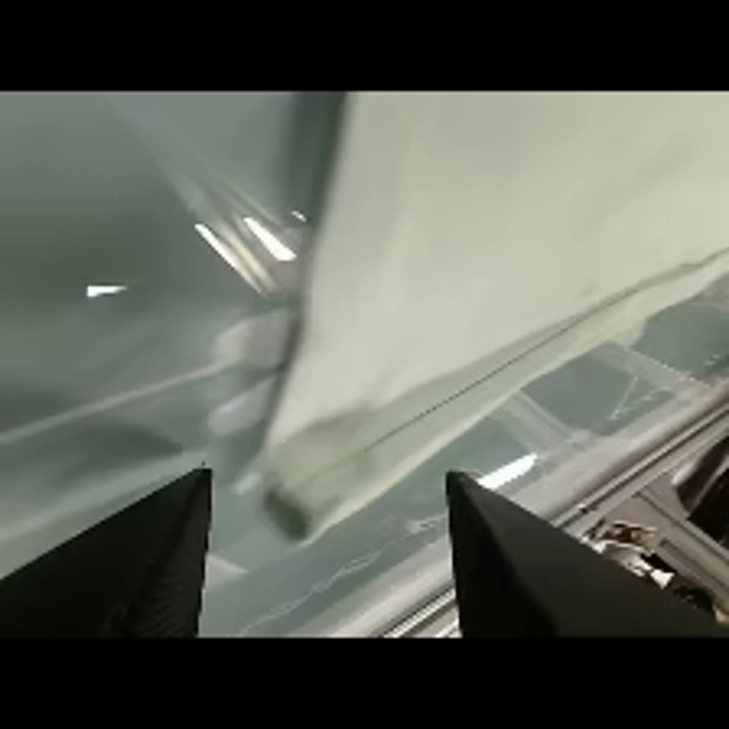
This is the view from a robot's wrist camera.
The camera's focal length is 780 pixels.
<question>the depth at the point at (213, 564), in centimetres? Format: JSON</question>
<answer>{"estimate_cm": 20.8}</answer>
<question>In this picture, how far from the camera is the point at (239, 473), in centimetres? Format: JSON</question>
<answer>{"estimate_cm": 19.2}</answer>
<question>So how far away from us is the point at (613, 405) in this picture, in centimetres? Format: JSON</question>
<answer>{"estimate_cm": 37.3}</answer>
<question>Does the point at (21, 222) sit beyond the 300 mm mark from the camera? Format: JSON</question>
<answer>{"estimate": false}</answer>
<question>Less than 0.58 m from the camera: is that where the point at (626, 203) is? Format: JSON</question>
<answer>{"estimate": true}</answer>
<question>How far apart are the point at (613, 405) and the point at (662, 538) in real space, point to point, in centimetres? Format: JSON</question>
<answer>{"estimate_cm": 13.1}</answer>
